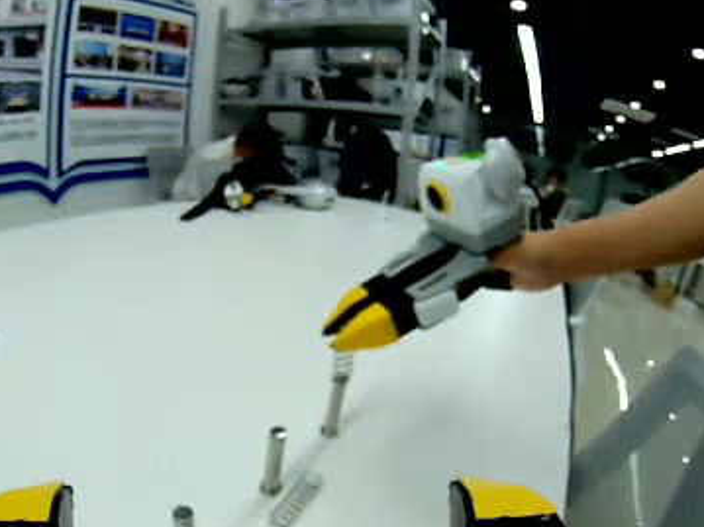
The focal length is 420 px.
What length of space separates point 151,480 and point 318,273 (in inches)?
21.59

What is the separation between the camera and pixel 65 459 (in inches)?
9.22

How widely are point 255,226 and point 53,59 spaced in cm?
169.4

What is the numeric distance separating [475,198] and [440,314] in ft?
0.286

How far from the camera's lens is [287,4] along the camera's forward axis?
251.6 cm

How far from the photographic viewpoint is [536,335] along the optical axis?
64.8 cm

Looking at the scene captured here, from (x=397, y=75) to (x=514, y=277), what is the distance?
246.6cm

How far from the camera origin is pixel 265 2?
2609 mm

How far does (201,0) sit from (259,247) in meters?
2.488

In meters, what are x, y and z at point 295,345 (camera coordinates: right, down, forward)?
(-0.067, 0.099, 0.491)

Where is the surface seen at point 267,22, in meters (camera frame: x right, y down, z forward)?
(-0.503, -1.729, 2.571)

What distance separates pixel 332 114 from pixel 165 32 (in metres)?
1.266

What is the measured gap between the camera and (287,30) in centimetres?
254.6

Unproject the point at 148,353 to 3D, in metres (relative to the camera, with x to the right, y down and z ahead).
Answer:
(-0.220, 0.098, 0.406)

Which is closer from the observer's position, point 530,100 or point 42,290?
point 42,290

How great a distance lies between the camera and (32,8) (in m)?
1.362

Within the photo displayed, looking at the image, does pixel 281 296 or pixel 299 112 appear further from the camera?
pixel 299 112

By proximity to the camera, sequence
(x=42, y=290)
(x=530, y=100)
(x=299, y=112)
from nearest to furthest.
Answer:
(x=42, y=290)
(x=299, y=112)
(x=530, y=100)

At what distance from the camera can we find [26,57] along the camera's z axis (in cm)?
144.1

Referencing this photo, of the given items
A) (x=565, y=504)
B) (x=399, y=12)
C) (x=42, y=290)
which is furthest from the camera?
(x=399, y=12)

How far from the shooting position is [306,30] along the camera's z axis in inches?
98.87

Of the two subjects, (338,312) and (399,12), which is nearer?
(338,312)

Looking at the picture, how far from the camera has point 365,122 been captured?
2889 mm
